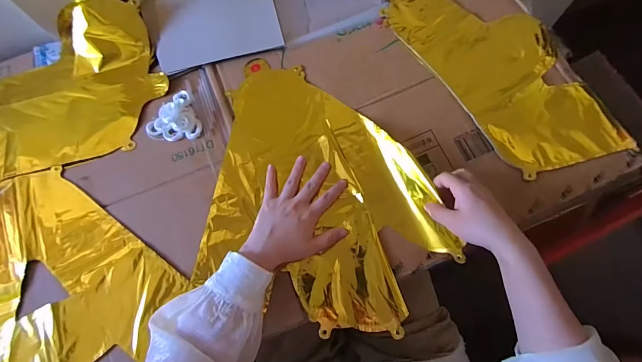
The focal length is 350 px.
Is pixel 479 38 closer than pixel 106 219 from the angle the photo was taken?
No

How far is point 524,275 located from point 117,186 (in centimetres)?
54.6

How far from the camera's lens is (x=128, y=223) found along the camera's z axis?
49.0cm

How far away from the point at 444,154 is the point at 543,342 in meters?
0.259

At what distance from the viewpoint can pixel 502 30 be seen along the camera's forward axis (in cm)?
54.2

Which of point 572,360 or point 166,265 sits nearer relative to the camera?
point 572,360

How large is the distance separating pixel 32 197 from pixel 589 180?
797 mm

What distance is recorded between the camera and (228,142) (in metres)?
0.520

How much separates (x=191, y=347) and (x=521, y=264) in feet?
1.228

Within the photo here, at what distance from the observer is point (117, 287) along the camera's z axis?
0.465 meters

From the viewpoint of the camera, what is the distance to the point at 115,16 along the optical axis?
1.829 ft

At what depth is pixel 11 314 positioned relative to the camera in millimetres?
461

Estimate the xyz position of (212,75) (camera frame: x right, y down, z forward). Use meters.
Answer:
(-0.174, -0.169, 0.560)

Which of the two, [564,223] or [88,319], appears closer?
[88,319]

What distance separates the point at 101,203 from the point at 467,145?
1.751 feet

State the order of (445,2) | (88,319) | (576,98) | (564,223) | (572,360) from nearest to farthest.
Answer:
1. (572,360)
2. (88,319)
3. (576,98)
4. (445,2)
5. (564,223)

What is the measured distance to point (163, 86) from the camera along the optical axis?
0.554 m

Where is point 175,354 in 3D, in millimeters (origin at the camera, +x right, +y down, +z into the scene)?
(-156, 185, 370)

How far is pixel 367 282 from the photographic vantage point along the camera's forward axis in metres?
0.449

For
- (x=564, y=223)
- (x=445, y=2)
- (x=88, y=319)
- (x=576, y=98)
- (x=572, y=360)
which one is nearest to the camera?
(x=572, y=360)

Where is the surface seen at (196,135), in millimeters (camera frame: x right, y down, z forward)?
(-186, -68, 524)

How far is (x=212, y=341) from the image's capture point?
37.8cm

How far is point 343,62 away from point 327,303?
0.364 meters
